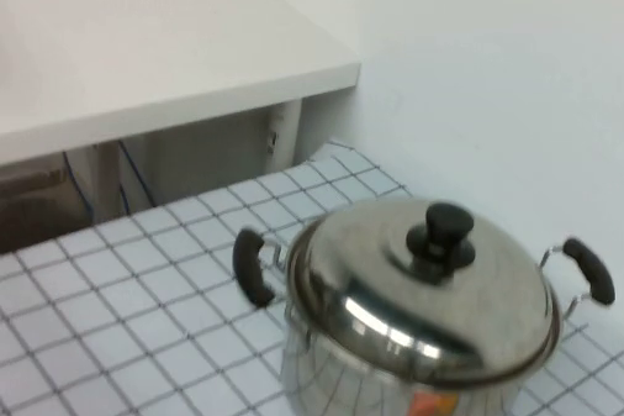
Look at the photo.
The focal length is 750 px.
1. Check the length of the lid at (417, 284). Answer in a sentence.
At full length, the lid at (417, 284) measures close to 0.201 m.
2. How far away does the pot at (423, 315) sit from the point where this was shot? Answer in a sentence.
The pot at (423, 315) has a depth from the camera of 0.538 m.
